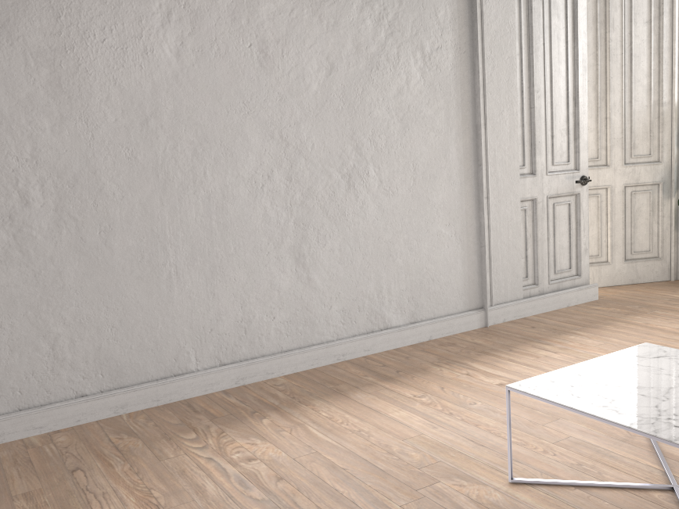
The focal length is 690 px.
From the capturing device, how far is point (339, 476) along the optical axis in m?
2.82

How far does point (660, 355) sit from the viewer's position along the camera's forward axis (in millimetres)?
2843

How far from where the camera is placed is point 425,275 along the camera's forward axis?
4.78m

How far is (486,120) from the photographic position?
4.93 metres

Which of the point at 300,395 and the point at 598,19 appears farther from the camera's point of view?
the point at 598,19

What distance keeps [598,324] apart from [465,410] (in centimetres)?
193

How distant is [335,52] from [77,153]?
1.66m

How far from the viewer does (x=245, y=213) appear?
4054 mm

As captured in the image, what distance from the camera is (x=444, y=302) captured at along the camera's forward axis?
4.88 meters

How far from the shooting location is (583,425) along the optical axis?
3.16 m

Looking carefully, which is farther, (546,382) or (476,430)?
(476,430)

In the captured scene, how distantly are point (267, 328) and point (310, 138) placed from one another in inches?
46.7

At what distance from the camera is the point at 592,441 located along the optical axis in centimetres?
298

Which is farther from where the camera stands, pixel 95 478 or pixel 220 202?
pixel 220 202

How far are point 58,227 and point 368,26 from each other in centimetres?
222

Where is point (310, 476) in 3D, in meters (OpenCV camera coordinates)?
(-0.12, 0.92, 2.84)

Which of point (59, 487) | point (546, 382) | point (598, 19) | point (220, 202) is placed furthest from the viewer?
point (598, 19)

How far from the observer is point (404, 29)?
4.52 meters

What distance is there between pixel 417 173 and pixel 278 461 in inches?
92.1

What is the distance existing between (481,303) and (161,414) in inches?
97.0

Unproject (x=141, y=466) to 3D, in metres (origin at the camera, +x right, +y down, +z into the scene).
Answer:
(-0.88, 0.94, 3.06)

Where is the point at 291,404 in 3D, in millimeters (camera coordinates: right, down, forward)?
(-258, 808, 3715)

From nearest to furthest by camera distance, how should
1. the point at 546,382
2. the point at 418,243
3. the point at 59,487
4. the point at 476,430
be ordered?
the point at 546,382 < the point at 59,487 < the point at 476,430 < the point at 418,243
